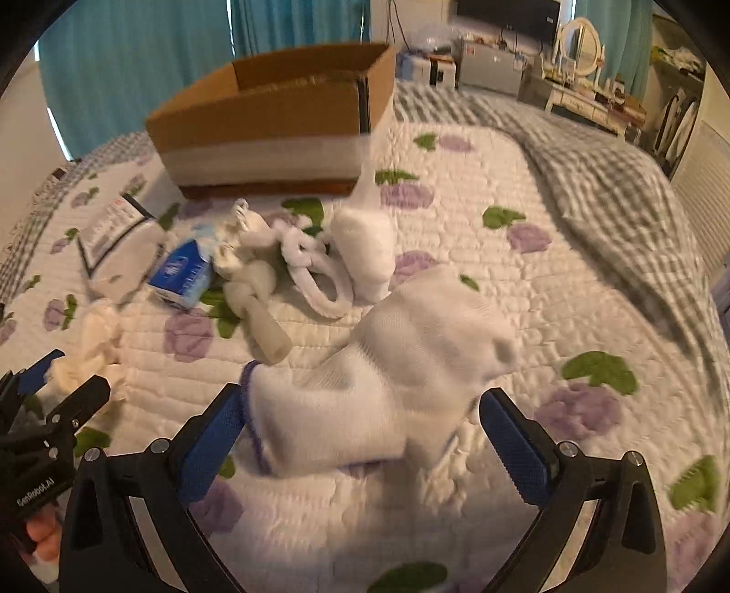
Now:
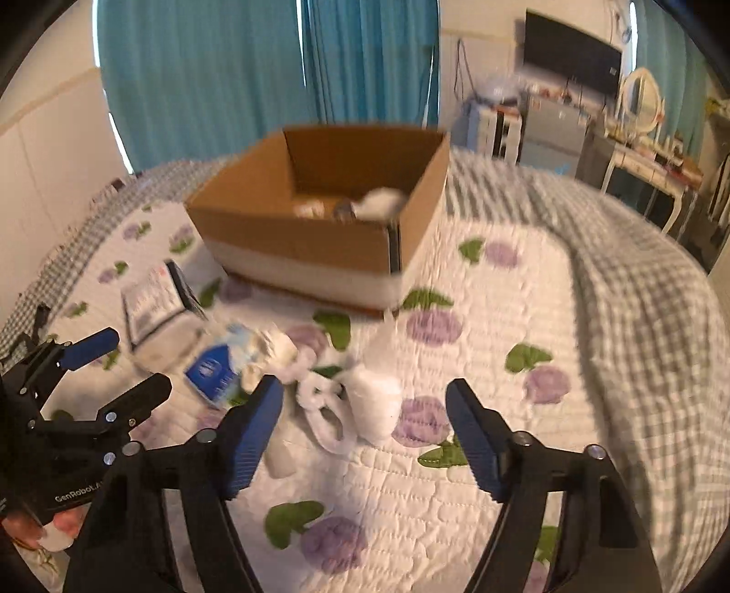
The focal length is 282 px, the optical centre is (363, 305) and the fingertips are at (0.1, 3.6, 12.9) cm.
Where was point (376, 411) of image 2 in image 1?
[372, 244]
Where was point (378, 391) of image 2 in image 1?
[370, 223]
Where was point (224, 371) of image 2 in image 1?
[192, 262]
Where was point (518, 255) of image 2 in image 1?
[471, 144]
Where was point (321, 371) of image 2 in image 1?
[302, 230]
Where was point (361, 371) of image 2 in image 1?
[348, 210]
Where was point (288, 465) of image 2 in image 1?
[280, 341]
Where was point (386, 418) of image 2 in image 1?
[384, 252]
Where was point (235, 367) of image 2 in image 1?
[205, 255]
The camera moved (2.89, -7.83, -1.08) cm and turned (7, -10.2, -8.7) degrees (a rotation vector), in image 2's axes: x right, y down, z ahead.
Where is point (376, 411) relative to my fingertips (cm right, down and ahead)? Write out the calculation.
Same point in image 1: (372, 244)
Lens distortion: small
With the camera's turn undone = (372, 244) rotated by (-7, 10.2, 8.7) degrees = (429, 284)
Disparity in y = 284 - 411 = -127 px
Pixels from centre = 284 - 305 = -21 px
Depth = (focal length * move down - pixels from centre * move ahead) / disparity = (282 * (-7.83) - (-21) * (-1.08)) / (-127) = (-2208.06 - 22.68) / (-127) = -2230.74 / (-127) = 17.6 cm
Right of the camera ≈ 0.8 cm
Down from the camera ≈ 6.9 cm
From the fingertips = (right, down, depth) - fingertips = (0.8, 6.9, 17.6) - (0.1, 3.6, 12.9) = (0.7, 3.3, 4.7) cm
Would closing now pinch that exact spot? no
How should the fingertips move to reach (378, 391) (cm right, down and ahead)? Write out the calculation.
Same point in image 1: (370, 223)
Lens distortion: small
With the camera's turn undone = (370, 223) rotated by (-7, 10.2, 8.7) degrees = (430, 264)
Disparity in y = 264 - 391 = -127 px
Pixels from centre = 264 - 305 = -41 px
Depth = (focal length * move down - pixels from centre * move ahead) / disparity = (282 * (-7.83) - (-41) * (-1.08)) / (-127) = (-2208.06 - 44.28) / (-127) = -2252.34 / (-127) = 17.7 cm
Right of the camera = (x - centre x) * depth / focal length = (378 - 363) * 17.7 / 282 = 0.9 cm
Down from the camera = (y - centre y) * depth / focal length = (391 - 305) * 17.7 / 282 = 5.4 cm
From the fingertips = (right, down, depth) - fingertips = (0.9, 5.4, 17.7) - (0.1, 3.6, 12.9) = (0.8, 1.8, 4.8) cm
Would closing now pinch that exact spot? no
